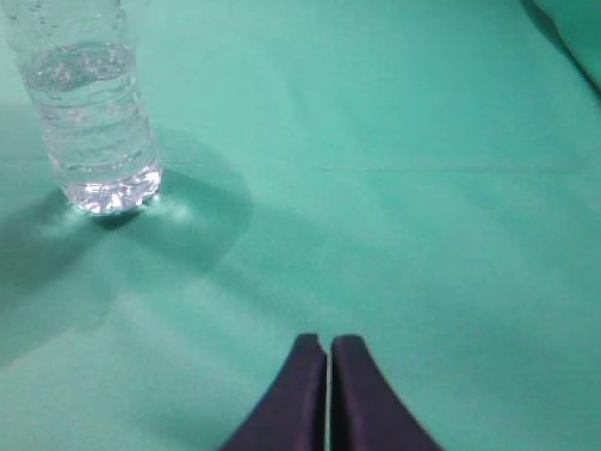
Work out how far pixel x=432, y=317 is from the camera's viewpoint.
approximately 0.281 m
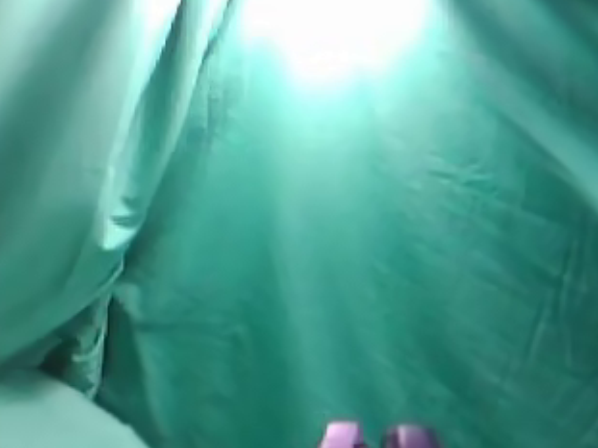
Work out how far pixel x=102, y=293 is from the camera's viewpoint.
approximately 1.105 m
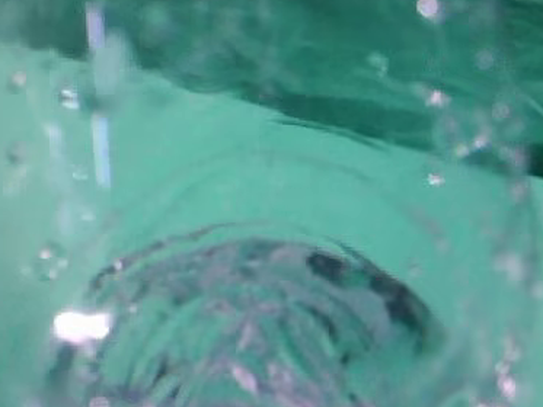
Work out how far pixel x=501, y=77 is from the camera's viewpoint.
approximately 0.441 m
